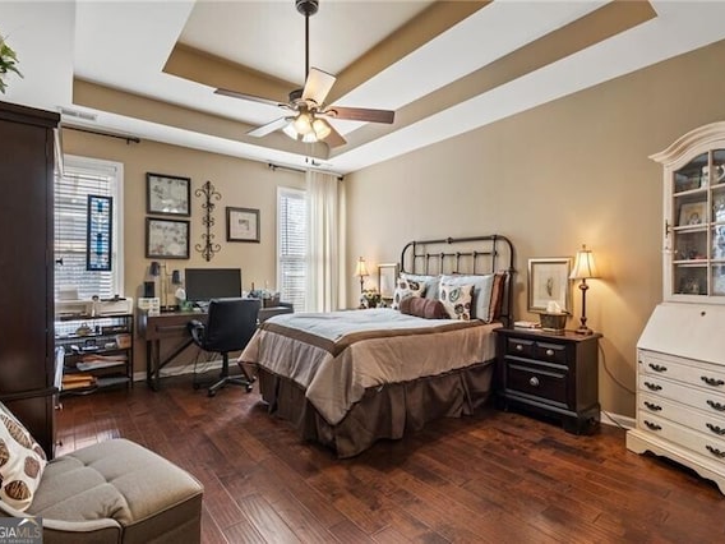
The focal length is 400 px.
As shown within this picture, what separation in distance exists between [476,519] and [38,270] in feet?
7.39

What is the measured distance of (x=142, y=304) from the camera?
14.1 ft

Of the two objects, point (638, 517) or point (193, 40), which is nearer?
point (638, 517)

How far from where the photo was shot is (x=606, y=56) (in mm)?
2805

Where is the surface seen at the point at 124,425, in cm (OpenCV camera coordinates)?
(-186, 121, 316)

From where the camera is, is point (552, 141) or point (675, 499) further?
point (552, 141)

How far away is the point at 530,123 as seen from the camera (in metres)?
3.70

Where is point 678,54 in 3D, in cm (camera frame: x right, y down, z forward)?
(222, -153, 274)

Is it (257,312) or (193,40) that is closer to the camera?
(193,40)

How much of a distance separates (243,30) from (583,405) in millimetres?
3993

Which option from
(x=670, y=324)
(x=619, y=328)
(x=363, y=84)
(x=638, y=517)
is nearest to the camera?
(x=638, y=517)

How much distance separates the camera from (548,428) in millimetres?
3051

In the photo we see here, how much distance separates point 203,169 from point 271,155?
0.84m

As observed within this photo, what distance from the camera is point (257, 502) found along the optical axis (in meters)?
2.11

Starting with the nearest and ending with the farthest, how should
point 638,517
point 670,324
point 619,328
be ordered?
1. point 638,517
2. point 670,324
3. point 619,328

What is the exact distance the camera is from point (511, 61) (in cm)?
320

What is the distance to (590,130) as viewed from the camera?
3257mm

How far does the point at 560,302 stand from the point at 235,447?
9.34ft

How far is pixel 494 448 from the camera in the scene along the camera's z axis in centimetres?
271

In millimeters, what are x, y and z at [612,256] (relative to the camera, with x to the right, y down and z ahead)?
(1991, -127, 3118)

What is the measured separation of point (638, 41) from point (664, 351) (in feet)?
6.74

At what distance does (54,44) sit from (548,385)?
4.26 m

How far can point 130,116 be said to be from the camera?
391 cm
